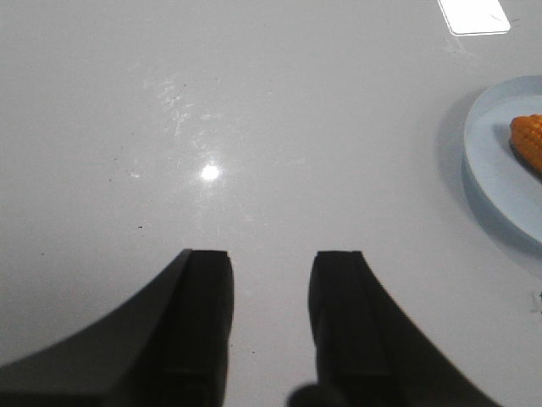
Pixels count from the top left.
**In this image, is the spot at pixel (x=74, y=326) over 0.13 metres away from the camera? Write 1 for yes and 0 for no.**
1

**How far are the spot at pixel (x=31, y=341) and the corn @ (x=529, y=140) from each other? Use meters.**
approximately 0.415 metres

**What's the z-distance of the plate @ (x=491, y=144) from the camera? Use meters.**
approximately 0.378 metres

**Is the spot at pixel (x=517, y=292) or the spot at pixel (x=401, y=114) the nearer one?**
the spot at pixel (x=517, y=292)

